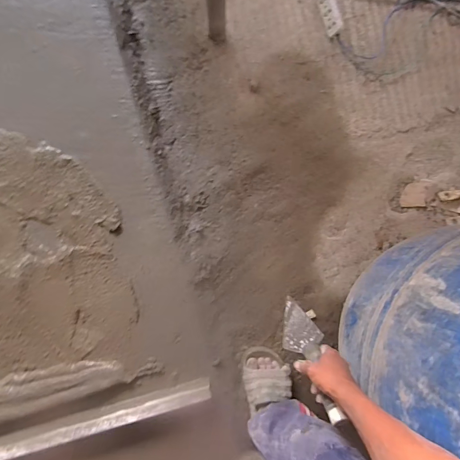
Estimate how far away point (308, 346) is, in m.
0.620
